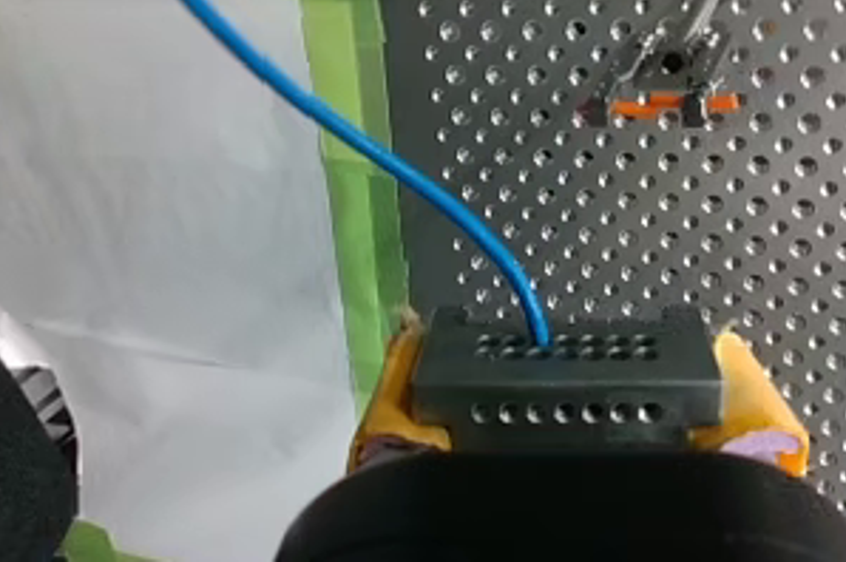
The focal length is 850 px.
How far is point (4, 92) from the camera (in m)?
0.490
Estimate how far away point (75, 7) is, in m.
0.445
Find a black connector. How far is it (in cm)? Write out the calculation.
Location: (572, 393)
Opposite edges: (413, 378), (719, 378)
Apparent span = 719 - 413 = 306 px
True span ~ 4.0 cm
Distance from the camera = focal length * true span / apparent span = 850 * 4.0 / 306 = 11.1 cm
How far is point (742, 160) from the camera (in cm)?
38.2
